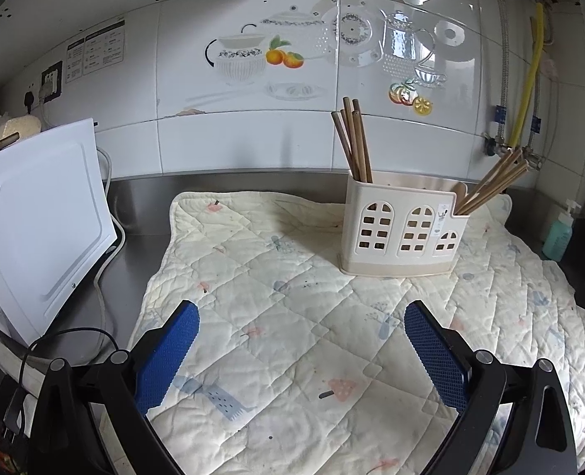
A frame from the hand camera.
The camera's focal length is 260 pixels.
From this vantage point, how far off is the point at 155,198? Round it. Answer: 0.45 m
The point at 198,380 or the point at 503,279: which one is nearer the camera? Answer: the point at 198,380
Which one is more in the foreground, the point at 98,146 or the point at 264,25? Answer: the point at 264,25
